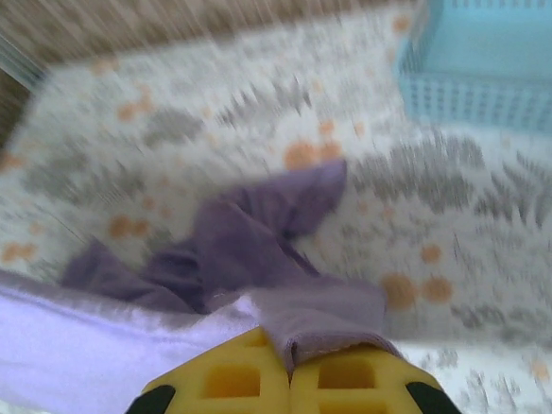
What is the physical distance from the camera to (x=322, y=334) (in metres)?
0.077

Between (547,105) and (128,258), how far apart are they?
540 mm

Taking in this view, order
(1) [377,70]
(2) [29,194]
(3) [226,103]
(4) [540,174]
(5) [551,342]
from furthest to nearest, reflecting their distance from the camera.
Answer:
(2) [29,194] > (3) [226,103] > (1) [377,70] > (4) [540,174] > (5) [551,342]

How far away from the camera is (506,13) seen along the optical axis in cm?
47.9

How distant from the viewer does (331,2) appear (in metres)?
0.604

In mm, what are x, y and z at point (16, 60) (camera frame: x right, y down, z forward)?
(-580, -328, 823)

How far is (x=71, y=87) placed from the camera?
2.542 feet

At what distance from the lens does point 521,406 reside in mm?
315

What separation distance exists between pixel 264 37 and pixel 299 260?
41.7 cm

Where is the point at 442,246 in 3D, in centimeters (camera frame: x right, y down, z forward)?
(18.0, 4.2, 39.3)

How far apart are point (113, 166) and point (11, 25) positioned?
1.418ft

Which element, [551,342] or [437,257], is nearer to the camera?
[551,342]

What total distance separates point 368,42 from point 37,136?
65.3cm

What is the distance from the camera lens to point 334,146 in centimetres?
49.4

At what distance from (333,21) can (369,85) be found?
6.34 inches

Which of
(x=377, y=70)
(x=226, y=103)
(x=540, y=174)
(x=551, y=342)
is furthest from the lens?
(x=226, y=103)

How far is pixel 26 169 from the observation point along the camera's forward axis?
0.700m

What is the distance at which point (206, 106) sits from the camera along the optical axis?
0.610m

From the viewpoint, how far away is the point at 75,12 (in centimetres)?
70.5

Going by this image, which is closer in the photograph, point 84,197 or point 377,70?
point 377,70

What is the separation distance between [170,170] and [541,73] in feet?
1.695

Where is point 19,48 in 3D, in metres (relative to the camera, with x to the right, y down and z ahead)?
(-0.569, -0.351, 0.816)

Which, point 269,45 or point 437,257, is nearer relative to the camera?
point 437,257
